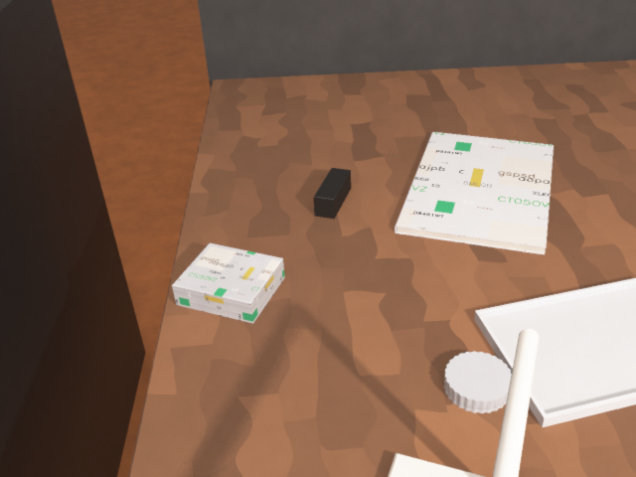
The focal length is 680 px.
**Question:** Tell me which of the tray seen at (604, 349) and the book seen at (481, 193) sits nearer to the lens.
**Answer:** the tray

**Question:** Tell me which of the block seen at (332, 193) and the box seen at (230, 282) sits nearer to the lens.
**Answer:** the box

**Question:** Tell me which of the point at (224, 273) and the point at (138, 335) sits nearer to the lens.
**Answer:** the point at (224, 273)

**Question:** Tell me which of the point at (499, 148) and the point at (570, 26) sits nearer to the lens.
**Answer:** the point at (499, 148)

**Question:** Tell me which of the point at (631, 184) and the point at (545, 303) sits nearer to the lens.
**Answer:** the point at (545, 303)

**Question:** I'd like the distance from the camera to the point at (38, 399).
**Answer:** about 94.0 cm

**Question:** I need the actual distance from the box seen at (230, 282) to the block seen at (332, 193), not the on-screen one.
**Answer:** about 18.9 cm

